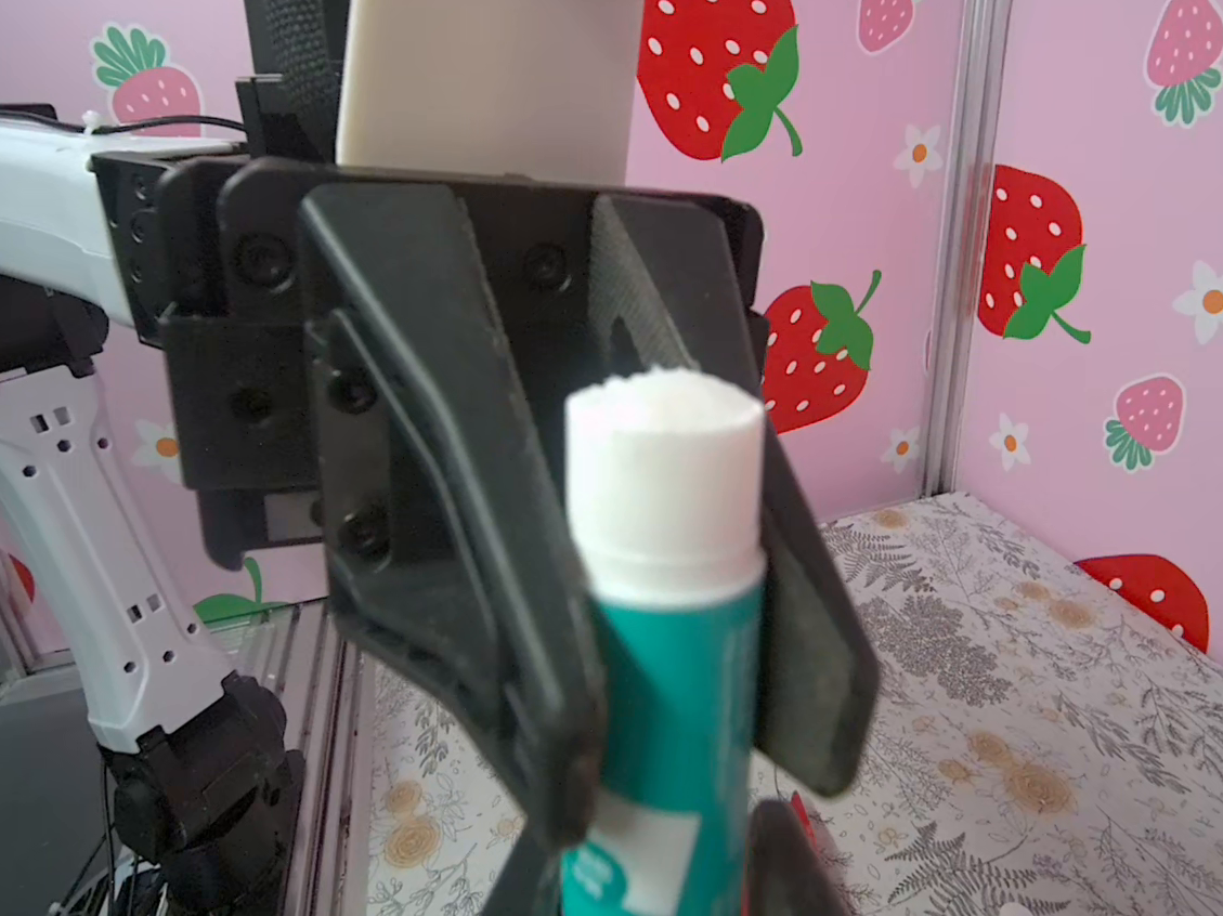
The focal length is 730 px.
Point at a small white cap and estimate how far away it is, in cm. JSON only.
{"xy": [665, 432], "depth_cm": 6.4}
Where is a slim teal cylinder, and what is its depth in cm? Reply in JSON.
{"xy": [651, 884], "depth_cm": 6.9}
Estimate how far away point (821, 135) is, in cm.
77.4
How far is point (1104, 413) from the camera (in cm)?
72.6
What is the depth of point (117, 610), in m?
0.400
